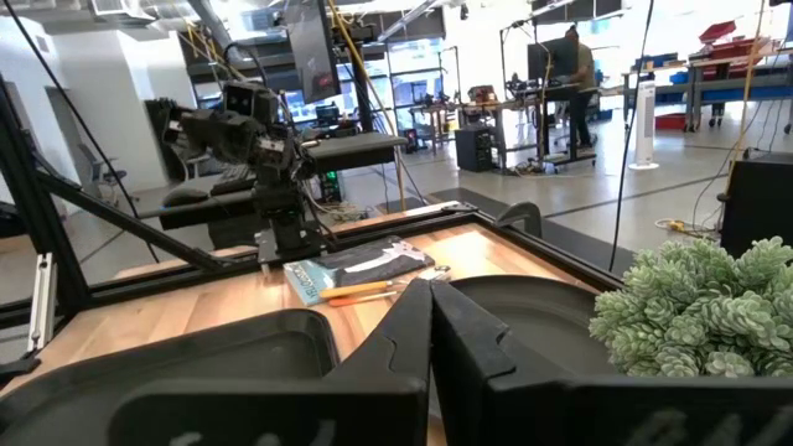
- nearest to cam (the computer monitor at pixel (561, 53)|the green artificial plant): green artificial plant
